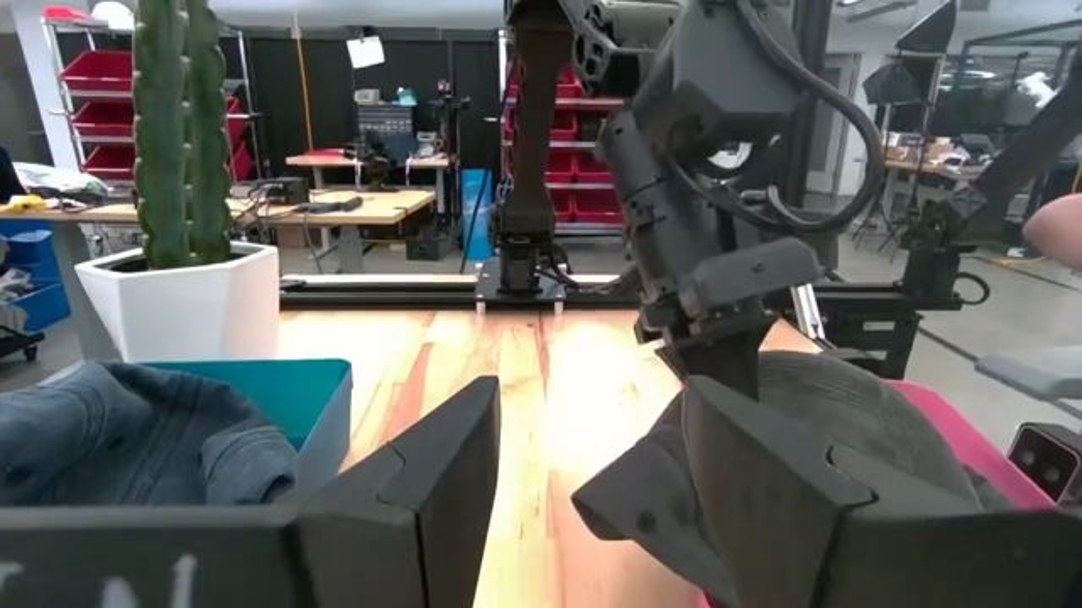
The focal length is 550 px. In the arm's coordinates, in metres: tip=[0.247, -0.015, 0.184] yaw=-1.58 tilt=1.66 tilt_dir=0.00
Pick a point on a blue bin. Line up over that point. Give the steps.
Blue bin: pixel (298, 389)
Going straight down, the gripper lands: below the image
Gap right in the image: about -0.211 m
Gap up in the image: about 0.310 m
Image right, in the arm's axes = (cos(yaw), sin(yaw)) = (cos(-1.58), sin(-1.58)) = (-0.009, -1.000)
Image up, in the arm's axes = (-sin(yaw), cos(yaw)) = (1.000, -0.009)
Move = gap right * image right + gap up * image up = -0.211 * (-0.009, -1.000) + 0.310 * (1.000, -0.009) = (0.312, 0.208) m
Goal = tip + move = (0.247, -0.015) + (0.312, 0.208) = (0.559, 0.193) m
Distance to move = sqrt(0.312^2 + 0.208^2) = 0.375 m
Lined up to begin with (within 0.02 m)? 0.375 >= 0.02, so no
